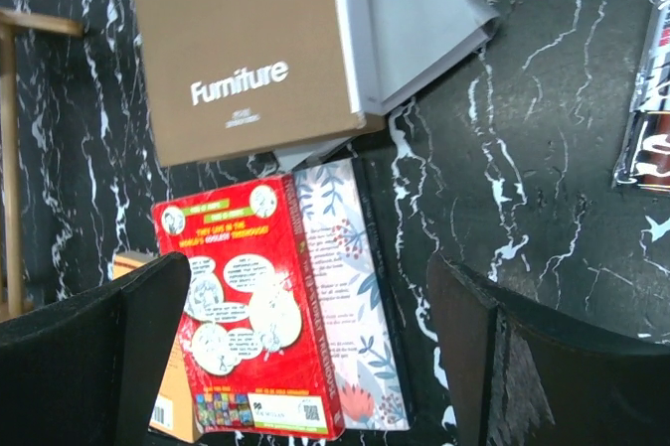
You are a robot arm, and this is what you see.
**In the camera image, which side of the gripper is the red book at (251, 337) on: left or right?**
left

**Which side of the image would the white book at (433, 19) move toward on its way to the red book at (251, 337), the left or the right?**
left

**Where is the white book at (433, 19) vertically in the frame compared to the red book at (251, 337), up or down?**
up

